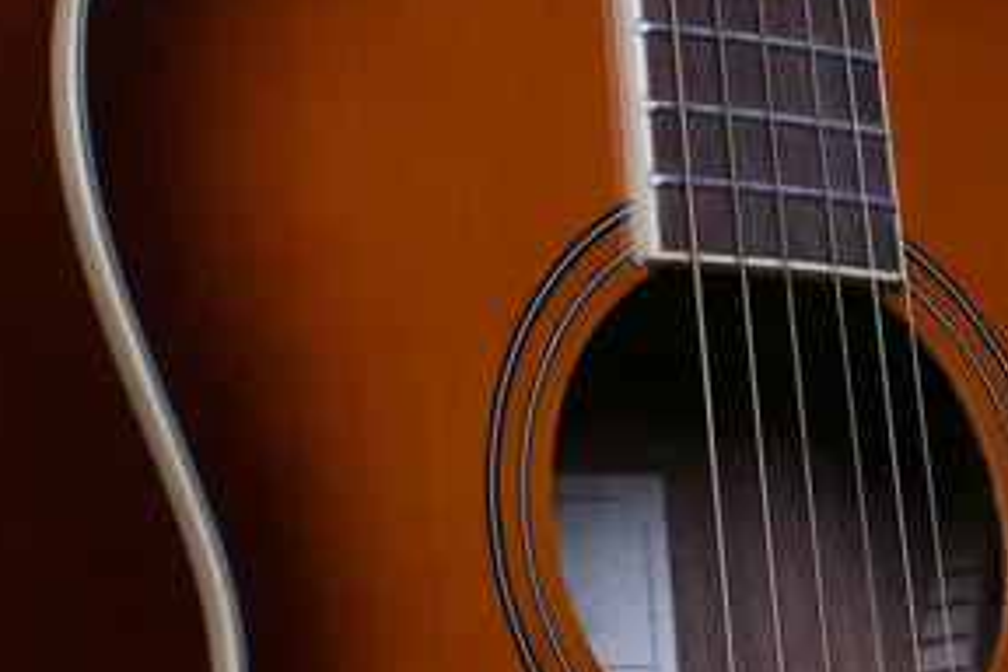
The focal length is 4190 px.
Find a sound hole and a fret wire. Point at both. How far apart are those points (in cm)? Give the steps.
Sound hole: at (785, 502), depth ≈ 79.1 cm
Fret wire: at (785, 190), depth ≈ 75.4 cm
Difference across the image ≈ 5.5 cm
Depth difference = 79.1 - 75.4 = 3.7 cm
Distance = √(difference across the image² + depth difference²) = √(5.5² + 3.7²) = 6.6 cm
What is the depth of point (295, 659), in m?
0.68
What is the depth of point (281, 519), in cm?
68.2
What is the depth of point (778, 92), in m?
0.76
